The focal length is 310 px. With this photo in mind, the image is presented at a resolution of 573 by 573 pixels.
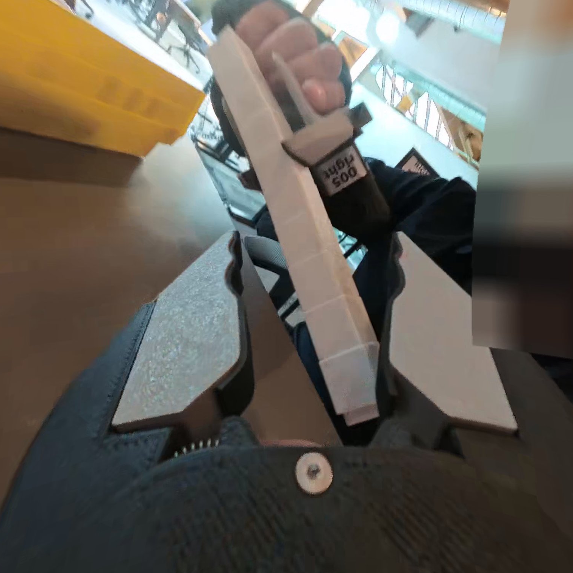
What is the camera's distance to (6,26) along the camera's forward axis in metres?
0.181

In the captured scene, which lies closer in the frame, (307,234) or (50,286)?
(307,234)

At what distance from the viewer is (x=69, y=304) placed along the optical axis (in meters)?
0.185

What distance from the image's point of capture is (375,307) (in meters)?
0.403

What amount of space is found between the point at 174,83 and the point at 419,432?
0.335 meters

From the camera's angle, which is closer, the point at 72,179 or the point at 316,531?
the point at 316,531

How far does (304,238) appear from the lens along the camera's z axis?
0.129m

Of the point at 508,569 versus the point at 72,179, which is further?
the point at 72,179

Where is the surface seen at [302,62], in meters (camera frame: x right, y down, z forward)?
(0.010, -0.133, 0.168)

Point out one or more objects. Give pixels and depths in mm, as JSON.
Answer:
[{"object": "bar", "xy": [299, 211], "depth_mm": 130}, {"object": "yellow bin", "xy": [32, 74], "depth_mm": 212}, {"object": "brown table", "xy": [52, 250], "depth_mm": 199}]

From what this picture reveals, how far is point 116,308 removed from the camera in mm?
202

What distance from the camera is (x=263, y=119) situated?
0.452ft

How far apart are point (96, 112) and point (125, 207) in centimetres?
8.2

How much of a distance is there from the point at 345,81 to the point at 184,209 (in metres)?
0.217

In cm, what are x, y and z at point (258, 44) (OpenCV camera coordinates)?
(-1.6, -14.6, 17.3)

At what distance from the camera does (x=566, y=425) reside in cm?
5.7

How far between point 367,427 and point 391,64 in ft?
18.578

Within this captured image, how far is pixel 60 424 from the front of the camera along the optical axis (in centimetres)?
6.8
